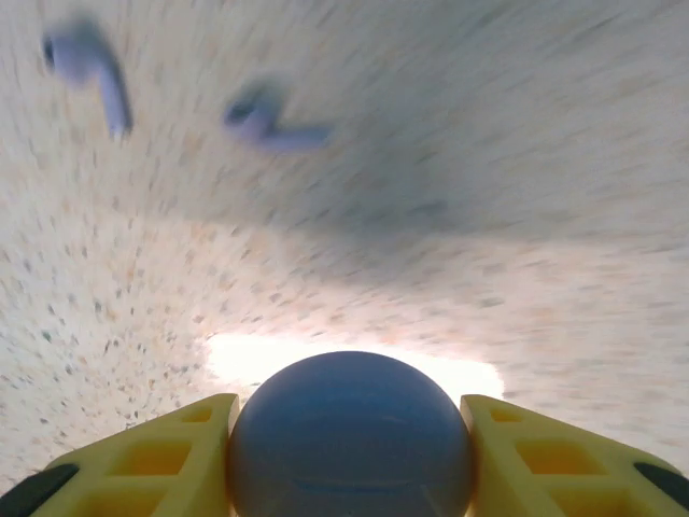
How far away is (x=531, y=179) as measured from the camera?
13.4cm

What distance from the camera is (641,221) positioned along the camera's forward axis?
0.441 ft

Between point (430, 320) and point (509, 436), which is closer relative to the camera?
point (509, 436)

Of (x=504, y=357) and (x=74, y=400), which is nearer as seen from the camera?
(x=504, y=357)

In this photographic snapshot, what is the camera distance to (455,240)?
0.141m

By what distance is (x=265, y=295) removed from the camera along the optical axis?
152 millimetres

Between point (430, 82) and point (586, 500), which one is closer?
point (586, 500)

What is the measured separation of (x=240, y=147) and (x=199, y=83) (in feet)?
0.077

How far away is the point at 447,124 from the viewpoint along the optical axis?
5.20 inches

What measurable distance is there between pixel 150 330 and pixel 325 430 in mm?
109

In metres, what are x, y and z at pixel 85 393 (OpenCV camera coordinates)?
(-0.106, 0.053, 0.170)

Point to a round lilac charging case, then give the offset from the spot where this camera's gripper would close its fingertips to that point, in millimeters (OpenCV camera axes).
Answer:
[350, 442], offset (-1, -2, -16)

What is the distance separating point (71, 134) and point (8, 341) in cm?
8.9

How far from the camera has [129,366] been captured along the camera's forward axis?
0.165 meters

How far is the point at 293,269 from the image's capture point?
14.9 cm

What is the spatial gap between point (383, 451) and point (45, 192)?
0.148m

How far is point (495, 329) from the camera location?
148 millimetres

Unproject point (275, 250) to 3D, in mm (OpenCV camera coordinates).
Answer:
(-25, -4, 148)
